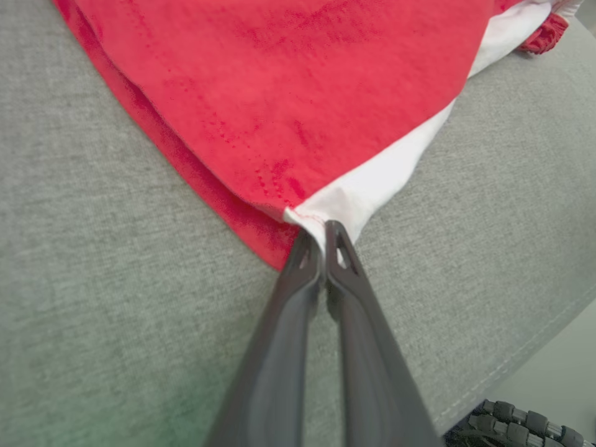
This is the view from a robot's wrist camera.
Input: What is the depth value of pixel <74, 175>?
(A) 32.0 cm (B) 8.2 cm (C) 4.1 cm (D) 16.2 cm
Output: B
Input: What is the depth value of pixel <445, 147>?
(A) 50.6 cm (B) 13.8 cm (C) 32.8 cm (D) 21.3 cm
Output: B
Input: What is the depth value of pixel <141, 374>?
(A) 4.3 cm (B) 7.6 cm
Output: B
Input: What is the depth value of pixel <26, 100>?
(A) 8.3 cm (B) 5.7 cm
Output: A
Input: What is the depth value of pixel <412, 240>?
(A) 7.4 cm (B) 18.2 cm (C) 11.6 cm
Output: C
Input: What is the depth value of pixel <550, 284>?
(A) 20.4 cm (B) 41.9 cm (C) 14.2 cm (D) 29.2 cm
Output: C
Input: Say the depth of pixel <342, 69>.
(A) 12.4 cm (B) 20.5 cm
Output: A
